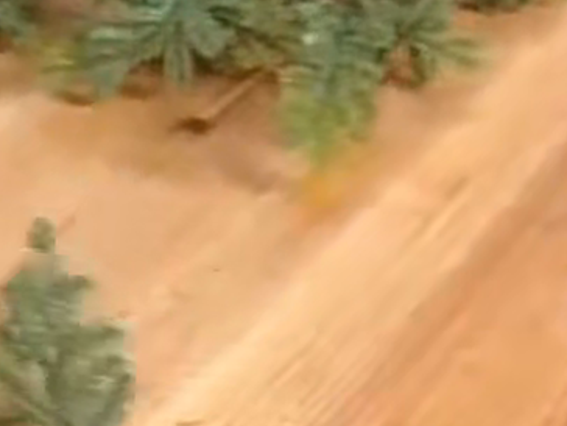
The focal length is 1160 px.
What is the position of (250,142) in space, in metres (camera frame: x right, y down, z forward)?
(-0.014, -0.029, 0.483)

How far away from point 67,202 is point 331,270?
0.350 feet

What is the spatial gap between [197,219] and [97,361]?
0.319 feet

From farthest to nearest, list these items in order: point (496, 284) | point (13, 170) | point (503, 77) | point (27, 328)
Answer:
point (503, 77) → point (13, 170) → point (496, 284) → point (27, 328)

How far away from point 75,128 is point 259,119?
0.08 m

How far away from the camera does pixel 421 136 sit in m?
0.49

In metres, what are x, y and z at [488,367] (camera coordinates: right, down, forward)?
(0.069, 0.052, 0.393)

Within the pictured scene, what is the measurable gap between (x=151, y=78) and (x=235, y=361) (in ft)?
0.53

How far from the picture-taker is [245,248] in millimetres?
438

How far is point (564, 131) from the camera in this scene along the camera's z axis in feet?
1.58

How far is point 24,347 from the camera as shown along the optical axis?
368 mm

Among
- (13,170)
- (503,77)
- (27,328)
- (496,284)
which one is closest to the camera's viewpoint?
(27,328)

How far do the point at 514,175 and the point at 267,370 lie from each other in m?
0.14

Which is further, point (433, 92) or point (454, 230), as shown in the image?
point (433, 92)

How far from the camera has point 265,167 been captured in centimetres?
47.4

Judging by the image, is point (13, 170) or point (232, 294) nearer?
point (232, 294)

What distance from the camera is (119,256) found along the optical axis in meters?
0.43

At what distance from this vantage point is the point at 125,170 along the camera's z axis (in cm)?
47.0

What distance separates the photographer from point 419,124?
50.0 cm

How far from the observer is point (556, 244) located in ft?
1.42

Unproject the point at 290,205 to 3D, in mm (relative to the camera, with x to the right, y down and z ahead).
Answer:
(3, -3, 459)

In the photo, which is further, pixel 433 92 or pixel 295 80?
pixel 433 92

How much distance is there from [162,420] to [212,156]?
0.14 meters
